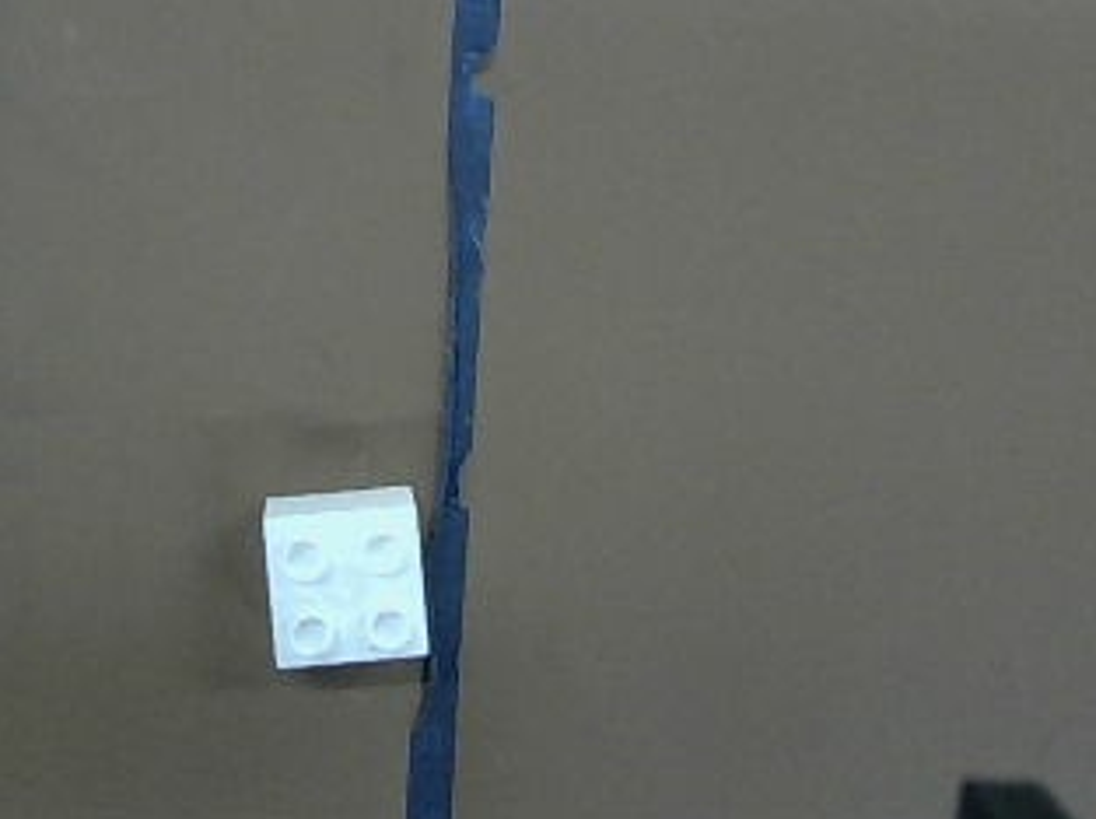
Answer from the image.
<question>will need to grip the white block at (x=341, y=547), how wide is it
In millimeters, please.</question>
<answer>31mm</answer>
